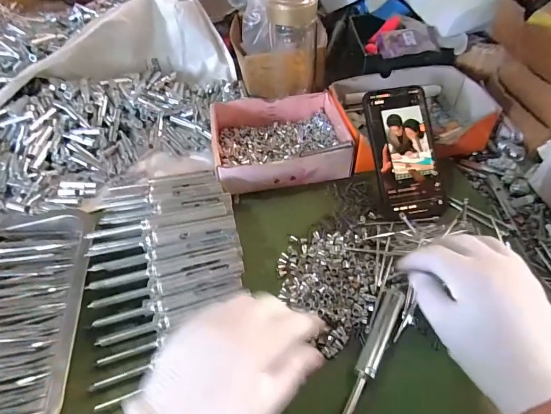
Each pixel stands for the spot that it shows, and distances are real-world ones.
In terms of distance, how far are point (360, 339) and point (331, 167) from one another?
212 millimetres

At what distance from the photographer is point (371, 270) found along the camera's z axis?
375 mm

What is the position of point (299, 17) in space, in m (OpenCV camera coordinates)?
(0.031, -0.241, 0.448)

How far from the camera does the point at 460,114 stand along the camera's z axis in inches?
20.34

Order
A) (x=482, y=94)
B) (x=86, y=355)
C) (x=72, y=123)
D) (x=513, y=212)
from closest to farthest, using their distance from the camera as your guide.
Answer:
(x=86, y=355) < (x=513, y=212) < (x=482, y=94) < (x=72, y=123)

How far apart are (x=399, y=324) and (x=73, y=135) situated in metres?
0.508

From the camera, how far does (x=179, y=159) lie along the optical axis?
52.2 cm

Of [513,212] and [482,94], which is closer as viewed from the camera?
[513,212]

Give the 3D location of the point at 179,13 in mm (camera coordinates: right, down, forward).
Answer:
(-158, -318, 577)

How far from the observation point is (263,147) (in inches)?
19.84

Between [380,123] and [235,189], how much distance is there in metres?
0.196

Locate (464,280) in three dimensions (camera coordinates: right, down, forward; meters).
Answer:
(0.141, 0.054, 0.261)

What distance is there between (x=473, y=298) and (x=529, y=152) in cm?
31.1

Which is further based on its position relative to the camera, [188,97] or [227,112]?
[188,97]

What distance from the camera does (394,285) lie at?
0.359 meters

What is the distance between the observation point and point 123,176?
1.631 ft

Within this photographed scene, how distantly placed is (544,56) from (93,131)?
59.6cm

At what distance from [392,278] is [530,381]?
0.156m

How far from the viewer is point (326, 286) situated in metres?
0.369

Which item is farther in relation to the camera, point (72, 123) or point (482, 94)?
point (72, 123)

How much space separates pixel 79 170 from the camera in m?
0.513

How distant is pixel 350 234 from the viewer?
0.409 metres

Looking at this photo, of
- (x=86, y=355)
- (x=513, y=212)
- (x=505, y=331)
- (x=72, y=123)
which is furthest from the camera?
(x=72, y=123)
